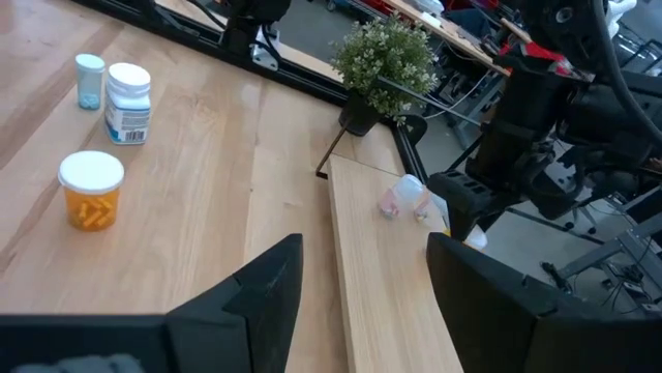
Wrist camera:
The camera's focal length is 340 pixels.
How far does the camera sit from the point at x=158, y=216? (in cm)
35.4

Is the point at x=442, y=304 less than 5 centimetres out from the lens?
No

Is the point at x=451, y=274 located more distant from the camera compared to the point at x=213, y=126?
No

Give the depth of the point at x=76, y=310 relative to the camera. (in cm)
26.6

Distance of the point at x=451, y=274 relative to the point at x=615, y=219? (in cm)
406.3

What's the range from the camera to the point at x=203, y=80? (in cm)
54.9

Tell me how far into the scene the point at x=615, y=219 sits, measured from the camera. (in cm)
314.0

